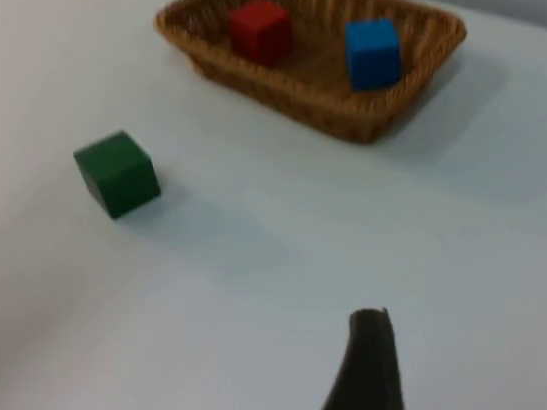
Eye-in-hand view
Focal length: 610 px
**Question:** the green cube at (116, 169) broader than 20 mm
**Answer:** Yes.

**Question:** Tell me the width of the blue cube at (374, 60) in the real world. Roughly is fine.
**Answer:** About 54 mm.

